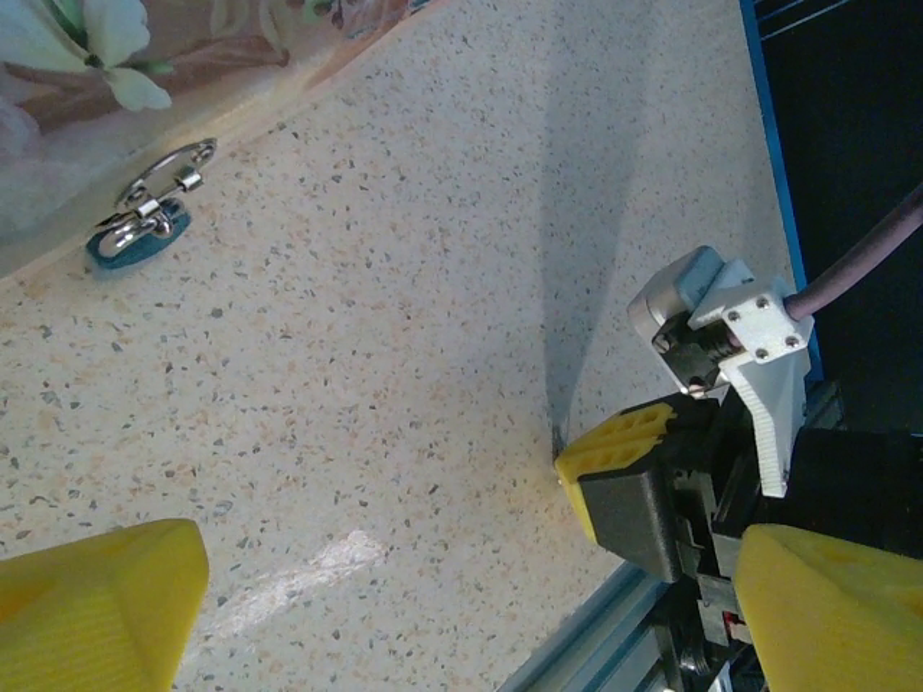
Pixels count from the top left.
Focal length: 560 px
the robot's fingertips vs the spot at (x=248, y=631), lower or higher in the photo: higher
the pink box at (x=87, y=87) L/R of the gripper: left
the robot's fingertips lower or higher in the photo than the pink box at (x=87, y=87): lower
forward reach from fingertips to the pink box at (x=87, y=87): 3.0 centimeters
